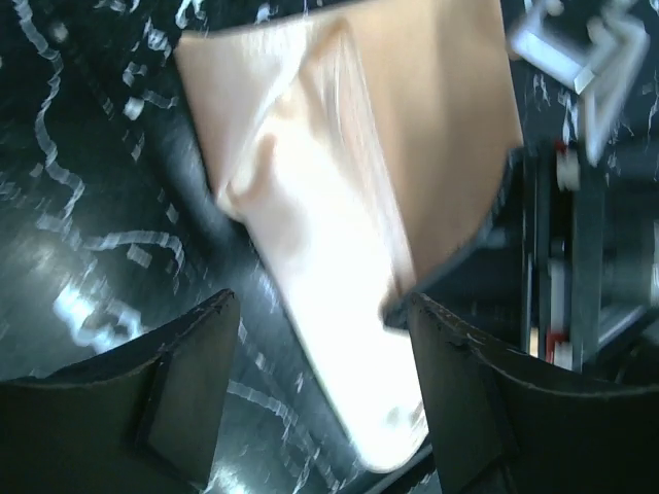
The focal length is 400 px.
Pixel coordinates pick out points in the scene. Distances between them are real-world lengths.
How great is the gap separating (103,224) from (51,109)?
0.049 metres

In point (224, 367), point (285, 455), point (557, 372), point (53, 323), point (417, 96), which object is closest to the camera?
point (557, 372)

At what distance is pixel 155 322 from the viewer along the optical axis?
19.4 cm

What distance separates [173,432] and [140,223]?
0.118 meters

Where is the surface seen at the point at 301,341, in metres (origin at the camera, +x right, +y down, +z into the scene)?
(-0.017, 0.051, 0.226)

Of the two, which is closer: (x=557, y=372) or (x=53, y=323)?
(x=557, y=372)

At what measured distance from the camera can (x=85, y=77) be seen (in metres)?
0.160

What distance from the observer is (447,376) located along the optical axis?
103mm

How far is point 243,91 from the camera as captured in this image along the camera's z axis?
0.594 ft

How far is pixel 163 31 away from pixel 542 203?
170mm

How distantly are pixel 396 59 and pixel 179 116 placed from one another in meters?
0.114

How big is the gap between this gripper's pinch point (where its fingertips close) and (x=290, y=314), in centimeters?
7.3

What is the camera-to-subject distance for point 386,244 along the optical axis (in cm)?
23.1

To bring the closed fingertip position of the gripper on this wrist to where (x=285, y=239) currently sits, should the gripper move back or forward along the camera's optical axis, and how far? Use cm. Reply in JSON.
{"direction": "forward", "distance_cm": 5.5}

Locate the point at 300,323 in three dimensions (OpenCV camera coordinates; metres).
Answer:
(-0.017, 0.039, 0.216)

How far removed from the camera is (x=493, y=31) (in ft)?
0.739

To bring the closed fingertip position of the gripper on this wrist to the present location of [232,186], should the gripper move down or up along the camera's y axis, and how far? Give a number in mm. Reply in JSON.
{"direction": "up", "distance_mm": 50}

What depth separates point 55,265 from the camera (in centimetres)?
17.2

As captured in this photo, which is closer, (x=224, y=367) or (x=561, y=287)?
(x=224, y=367)

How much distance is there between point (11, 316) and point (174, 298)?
0.066 meters

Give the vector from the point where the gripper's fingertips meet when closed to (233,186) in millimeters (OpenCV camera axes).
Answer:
(-45, -50, 42)

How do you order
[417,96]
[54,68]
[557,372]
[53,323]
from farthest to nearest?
[417,96] → [53,323] → [54,68] → [557,372]

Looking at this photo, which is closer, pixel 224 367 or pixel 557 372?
pixel 557 372

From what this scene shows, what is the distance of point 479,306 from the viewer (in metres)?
0.194

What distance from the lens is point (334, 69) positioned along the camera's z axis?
19.7cm

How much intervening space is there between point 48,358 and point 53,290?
0.033 metres

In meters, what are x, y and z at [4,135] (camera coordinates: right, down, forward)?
(-0.127, -0.045, 0.154)
